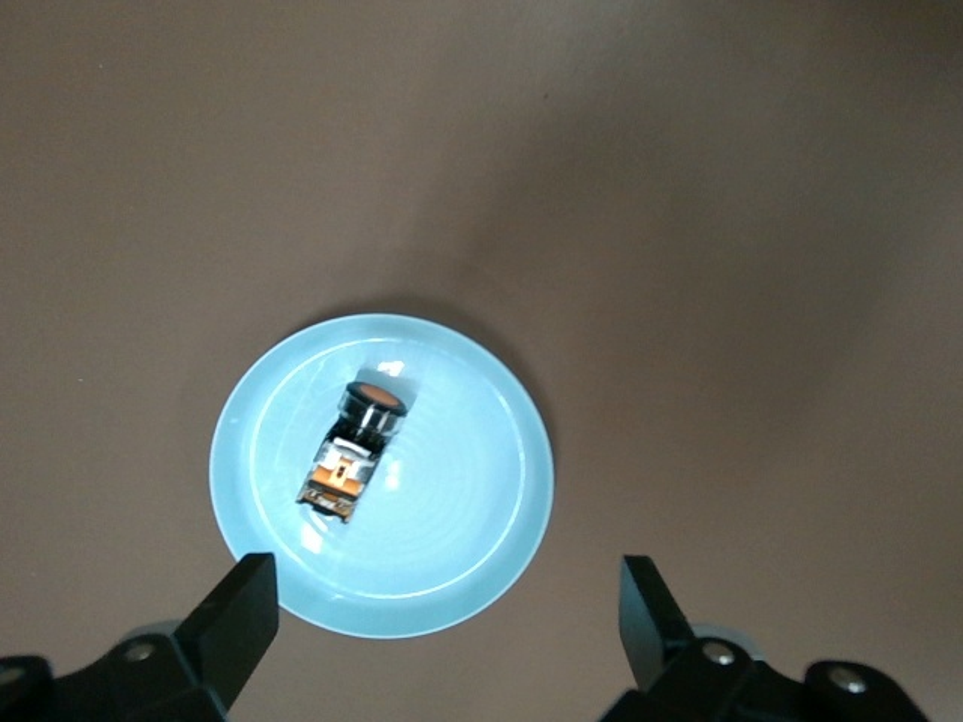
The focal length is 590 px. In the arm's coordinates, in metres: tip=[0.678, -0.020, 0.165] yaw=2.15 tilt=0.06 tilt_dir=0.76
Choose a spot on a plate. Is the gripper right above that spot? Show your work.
Plate: pixel (482, 519)
Spot straight below the gripper: (464, 436)
Gap right in the image ≈ 0.008 m
Gap up in the image ≈ -0.050 m
Image right, in the arm's axes = (cos(yaw), sin(yaw)) = (cos(2.15), sin(2.15)) = (-0.547, 0.837)
Image up, in the arm's axes = (-sin(yaw), cos(yaw)) = (-0.837, -0.547)
Move = gap right × image right + gap up × image up = 0.008 × (-0.547, 0.837) + (-0.050) × (-0.837, -0.547) = (0.037, 0.034) m
New position = tip + move = (0.678, -0.020) + (0.037, 0.034) = (0.715, 0.014) m
Length of the move = √(0.037² + 0.034²) = 0.050 m
Lined up (within 0.02 m)? 0.050 ≥ 0.02, so no
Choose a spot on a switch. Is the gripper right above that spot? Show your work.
Switch: pixel (357, 445)
Spot straight below the gripper: (464, 436)
Gap right in the image ≈ -0.053 m
Gap up in the image ≈ 0.005 m
Image right, in the arm's axes = (cos(yaw), sin(yaw)) = (cos(2.15), sin(2.15)) = (-0.547, 0.837)
Image up, in the arm's axes = (-sin(yaw), cos(yaw)) = (-0.837, -0.547)
Move = gap right × image right + gap up × image up = -0.053 × (-0.547, 0.837) + 0.005 × (-0.837, -0.547) = (0.025, -0.047) m
New position = tip + move = (0.678, -0.020) + (0.025, -0.047) = (0.703, -0.067) m
Length of the move = √(0.025² + (-0.047)²) = 0.053 m
Lined up (within 0.02 m)? 0.053 ≥ 0.02, so no
